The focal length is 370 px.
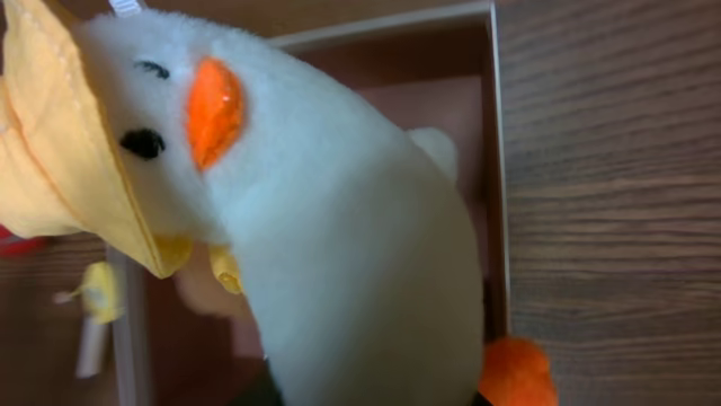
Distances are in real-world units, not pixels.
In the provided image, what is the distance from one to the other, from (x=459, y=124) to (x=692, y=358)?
7.17 inches

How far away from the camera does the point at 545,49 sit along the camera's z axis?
0.694ft

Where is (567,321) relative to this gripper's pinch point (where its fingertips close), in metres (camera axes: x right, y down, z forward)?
(0.125, 0.037, 0.121)

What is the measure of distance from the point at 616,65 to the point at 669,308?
0.453ft

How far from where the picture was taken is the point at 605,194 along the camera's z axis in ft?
0.679

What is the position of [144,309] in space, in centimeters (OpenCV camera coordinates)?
(-11.4, 5.8, 19.5)

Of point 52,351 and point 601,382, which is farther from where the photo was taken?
point 52,351

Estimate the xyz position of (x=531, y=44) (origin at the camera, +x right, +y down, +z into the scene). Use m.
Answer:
(0.102, -0.092, 0.214)

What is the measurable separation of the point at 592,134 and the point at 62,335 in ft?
1.492

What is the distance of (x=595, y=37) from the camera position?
20.4 cm

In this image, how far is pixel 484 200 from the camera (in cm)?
22.3

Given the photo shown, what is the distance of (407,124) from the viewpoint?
0.235 metres

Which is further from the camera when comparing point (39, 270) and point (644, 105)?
point (39, 270)

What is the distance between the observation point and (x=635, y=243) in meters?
0.204

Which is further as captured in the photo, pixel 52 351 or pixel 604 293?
pixel 52 351

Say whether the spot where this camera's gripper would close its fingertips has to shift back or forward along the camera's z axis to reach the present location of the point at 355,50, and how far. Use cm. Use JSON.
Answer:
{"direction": "forward", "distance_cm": 8.1}

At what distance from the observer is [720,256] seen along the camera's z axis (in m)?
0.194

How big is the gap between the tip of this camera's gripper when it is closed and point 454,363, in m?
0.036

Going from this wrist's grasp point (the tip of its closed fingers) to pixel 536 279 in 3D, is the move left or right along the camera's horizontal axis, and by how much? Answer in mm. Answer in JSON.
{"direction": "right", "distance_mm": 109}

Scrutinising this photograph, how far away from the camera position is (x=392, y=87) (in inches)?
9.27

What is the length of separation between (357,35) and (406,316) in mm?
135

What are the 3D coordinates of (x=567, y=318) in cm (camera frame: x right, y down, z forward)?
(12.5, 7.0, 21.6)

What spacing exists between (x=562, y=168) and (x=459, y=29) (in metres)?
0.111

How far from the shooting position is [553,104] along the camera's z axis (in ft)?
0.695

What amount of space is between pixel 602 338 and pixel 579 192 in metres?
0.086
